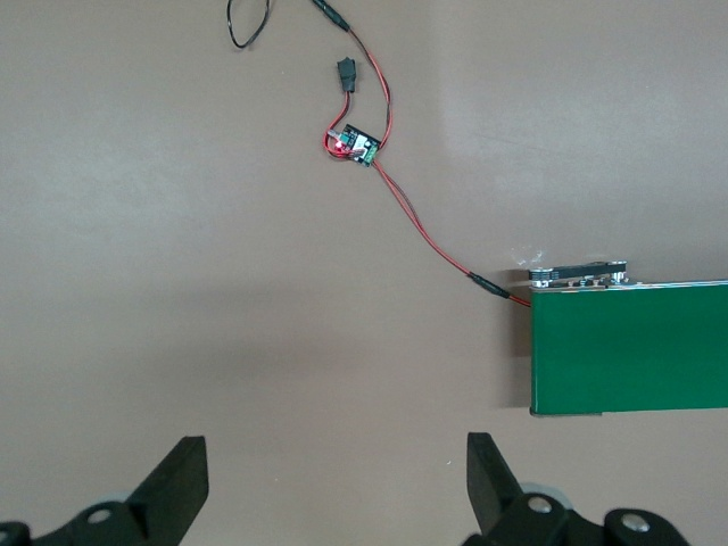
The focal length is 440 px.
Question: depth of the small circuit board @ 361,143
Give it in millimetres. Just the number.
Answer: 544

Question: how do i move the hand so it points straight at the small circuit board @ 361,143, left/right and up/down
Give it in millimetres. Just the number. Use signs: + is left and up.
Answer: -2, +194

